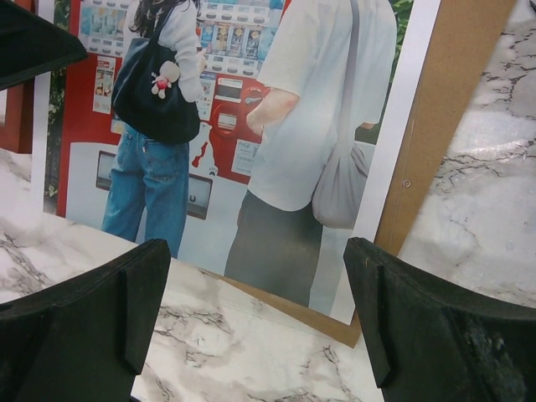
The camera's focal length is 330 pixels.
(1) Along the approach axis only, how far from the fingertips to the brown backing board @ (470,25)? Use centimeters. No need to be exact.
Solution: ~11 cm.
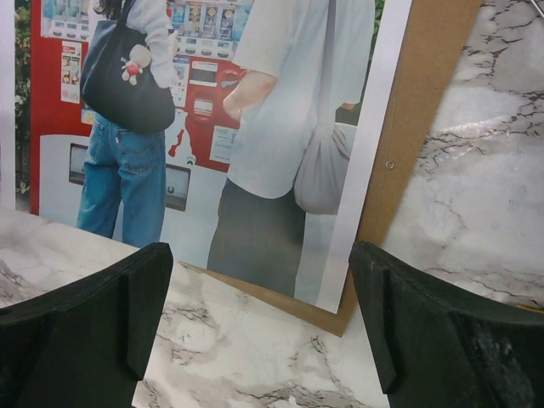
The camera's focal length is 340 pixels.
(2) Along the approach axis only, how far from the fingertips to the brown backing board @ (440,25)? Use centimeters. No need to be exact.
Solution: ~11 cm.
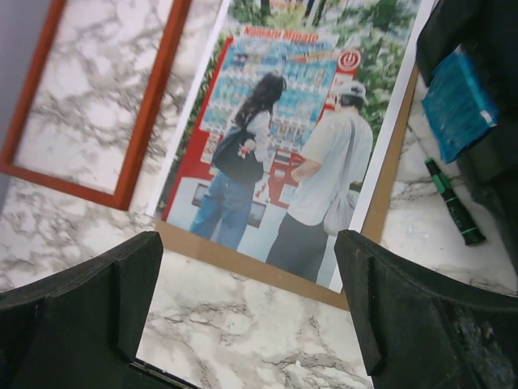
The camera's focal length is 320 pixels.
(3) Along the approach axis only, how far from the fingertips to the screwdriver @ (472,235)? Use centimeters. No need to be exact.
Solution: ~9 cm.
